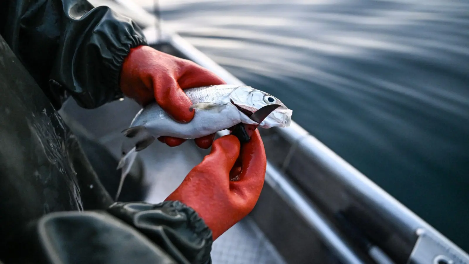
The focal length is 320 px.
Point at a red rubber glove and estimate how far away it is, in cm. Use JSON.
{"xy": [219, 186], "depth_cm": 42.4}
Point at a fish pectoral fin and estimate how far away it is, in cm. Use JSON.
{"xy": [207, 106], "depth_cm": 53.3}
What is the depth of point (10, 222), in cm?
33.7
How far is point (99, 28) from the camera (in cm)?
52.8
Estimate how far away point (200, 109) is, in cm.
53.4
